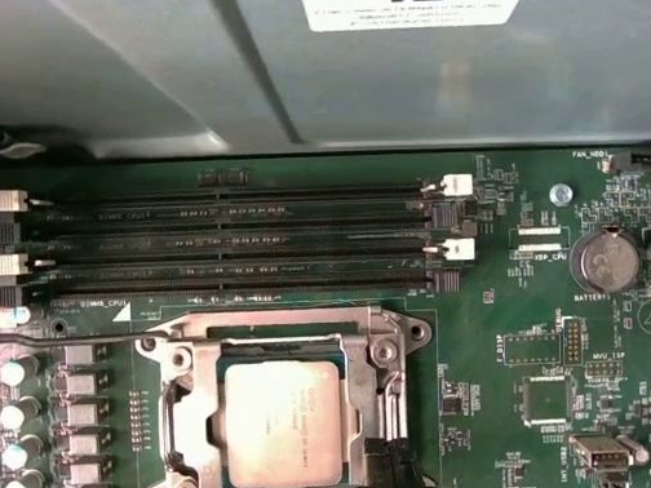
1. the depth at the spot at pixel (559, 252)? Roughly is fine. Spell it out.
Eighteen centimetres
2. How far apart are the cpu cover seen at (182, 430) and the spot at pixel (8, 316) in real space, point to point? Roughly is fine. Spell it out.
Seven centimetres
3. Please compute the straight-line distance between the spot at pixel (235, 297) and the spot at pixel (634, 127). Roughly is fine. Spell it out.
Fourteen centimetres
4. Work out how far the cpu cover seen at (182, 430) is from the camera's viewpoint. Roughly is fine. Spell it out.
Seventeen centimetres
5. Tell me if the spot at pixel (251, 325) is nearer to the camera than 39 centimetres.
Yes
